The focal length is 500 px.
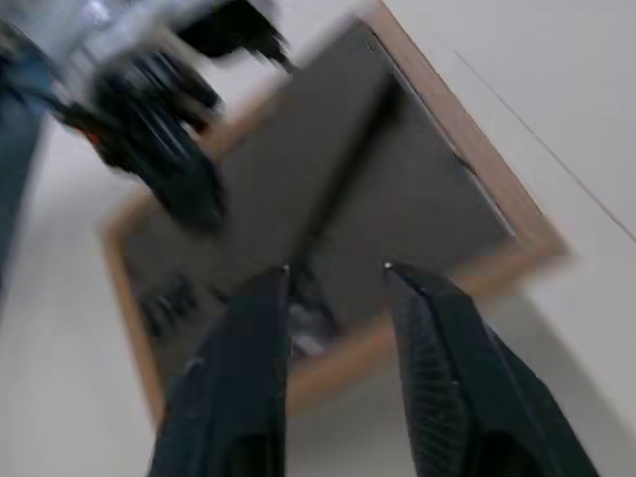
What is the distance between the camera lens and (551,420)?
0.06 metres

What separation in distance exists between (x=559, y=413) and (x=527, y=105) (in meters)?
0.34

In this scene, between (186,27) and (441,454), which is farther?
(186,27)

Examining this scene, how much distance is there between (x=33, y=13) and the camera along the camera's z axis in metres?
0.24

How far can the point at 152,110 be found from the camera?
218 mm

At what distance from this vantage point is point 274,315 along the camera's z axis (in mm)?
76

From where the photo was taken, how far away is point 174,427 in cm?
6.1

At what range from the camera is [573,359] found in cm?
23.6

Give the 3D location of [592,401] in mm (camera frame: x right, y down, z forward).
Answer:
(119, 71, 224)

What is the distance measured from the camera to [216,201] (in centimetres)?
20.8

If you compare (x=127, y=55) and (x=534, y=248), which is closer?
(x=534, y=248)

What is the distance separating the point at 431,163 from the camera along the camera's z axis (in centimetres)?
17.8

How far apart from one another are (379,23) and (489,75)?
211 mm

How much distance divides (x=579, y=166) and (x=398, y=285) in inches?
10.63

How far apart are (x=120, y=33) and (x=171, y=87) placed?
1.30 inches

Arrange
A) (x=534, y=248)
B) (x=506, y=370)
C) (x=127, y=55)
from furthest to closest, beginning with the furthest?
(x=127, y=55) → (x=534, y=248) → (x=506, y=370)

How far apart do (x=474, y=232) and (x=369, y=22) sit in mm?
106

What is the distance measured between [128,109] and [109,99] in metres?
0.01

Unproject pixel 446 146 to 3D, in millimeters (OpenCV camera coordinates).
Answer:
(45, -32, 178)

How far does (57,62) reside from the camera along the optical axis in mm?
240

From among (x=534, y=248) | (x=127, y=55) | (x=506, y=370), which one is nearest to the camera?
(x=506, y=370)

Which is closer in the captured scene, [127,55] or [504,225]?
[504,225]

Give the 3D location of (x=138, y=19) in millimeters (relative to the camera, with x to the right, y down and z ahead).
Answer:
(-81, -99, 219)
